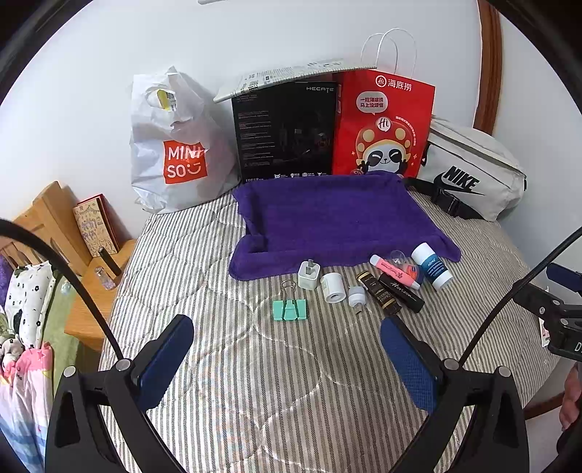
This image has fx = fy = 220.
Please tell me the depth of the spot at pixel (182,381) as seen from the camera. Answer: 217 mm
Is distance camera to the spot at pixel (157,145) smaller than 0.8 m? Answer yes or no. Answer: Yes
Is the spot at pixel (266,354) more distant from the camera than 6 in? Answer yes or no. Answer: Yes
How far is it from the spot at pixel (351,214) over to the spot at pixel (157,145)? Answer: 397 mm
